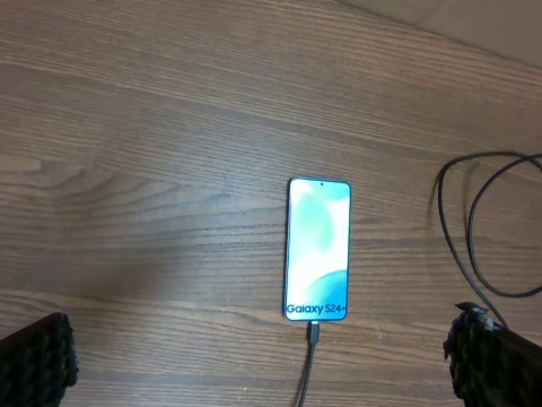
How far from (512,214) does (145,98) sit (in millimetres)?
500

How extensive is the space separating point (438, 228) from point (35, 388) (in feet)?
1.576

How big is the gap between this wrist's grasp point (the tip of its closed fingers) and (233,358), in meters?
0.321

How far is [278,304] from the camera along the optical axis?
0.405 metres

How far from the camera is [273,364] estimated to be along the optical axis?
0.400m

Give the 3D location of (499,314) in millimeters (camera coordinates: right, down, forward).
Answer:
(303, 148, 499)

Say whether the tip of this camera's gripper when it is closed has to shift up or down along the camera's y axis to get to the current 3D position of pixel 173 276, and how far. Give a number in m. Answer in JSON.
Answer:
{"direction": "down", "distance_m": 0.041}

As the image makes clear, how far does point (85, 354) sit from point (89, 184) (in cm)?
16.4

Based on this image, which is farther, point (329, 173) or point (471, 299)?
point (471, 299)

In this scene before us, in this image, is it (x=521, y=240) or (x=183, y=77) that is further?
(x=521, y=240)

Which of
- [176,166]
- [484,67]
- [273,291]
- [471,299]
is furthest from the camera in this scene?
[484,67]

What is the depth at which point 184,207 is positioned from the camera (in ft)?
1.245

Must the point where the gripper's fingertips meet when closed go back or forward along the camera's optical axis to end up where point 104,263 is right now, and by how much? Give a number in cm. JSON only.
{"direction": "forward", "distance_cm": 25.6}

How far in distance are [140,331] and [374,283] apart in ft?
0.885

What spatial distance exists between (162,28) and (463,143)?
40.3cm

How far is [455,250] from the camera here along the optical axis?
47.1 cm

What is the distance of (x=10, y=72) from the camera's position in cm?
33.5

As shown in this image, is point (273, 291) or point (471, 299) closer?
point (273, 291)

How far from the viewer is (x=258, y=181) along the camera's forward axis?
0.406 meters

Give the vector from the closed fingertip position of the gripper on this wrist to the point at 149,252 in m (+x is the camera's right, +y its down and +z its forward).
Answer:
(-0.117, 0.016, 0.271)

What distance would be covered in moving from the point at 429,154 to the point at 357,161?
4.18 inches

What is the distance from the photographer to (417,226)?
46.9 centimetres

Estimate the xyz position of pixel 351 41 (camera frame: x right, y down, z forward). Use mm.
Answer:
(99, -199, 456)

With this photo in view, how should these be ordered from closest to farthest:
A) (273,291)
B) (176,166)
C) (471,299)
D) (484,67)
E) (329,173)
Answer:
1. (176,166)
2. (273,291)
3. (329,173)
4. (471,299)
5. (484,67)

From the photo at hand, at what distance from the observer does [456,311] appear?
0.481 meters

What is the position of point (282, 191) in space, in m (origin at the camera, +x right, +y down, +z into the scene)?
(0.013, -0.013, 0.415)

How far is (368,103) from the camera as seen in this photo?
0.457 meters
